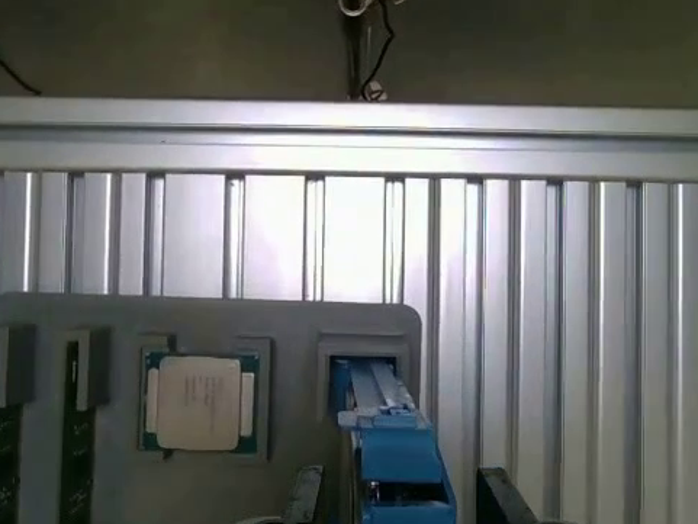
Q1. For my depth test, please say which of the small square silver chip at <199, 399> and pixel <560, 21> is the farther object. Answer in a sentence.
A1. Comparing pixel <560, 21> and the small square silver chip at <199, 399>, the more distant object is pixel <560, 21>.

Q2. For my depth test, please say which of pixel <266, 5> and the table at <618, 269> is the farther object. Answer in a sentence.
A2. Comparing the table at <618, 269> and pixel <266, 5>, the more distant object is pixel <266, 5>.

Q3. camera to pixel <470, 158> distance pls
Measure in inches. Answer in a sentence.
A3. Pixel <470, 158> lies at roughly 11.1 inches from the camera.

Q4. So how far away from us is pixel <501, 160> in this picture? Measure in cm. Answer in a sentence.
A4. Pixel <501, 160> sits 28.3 centimeters from the camera.

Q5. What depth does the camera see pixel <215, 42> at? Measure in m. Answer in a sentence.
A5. Pixel <215, 42> is at a depth of 1.106 meters.

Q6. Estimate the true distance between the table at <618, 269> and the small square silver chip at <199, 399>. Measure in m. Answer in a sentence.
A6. As the crow flies, the table at <618, 269> to the small square silver chip at <199, 399> is 0.211 meters.

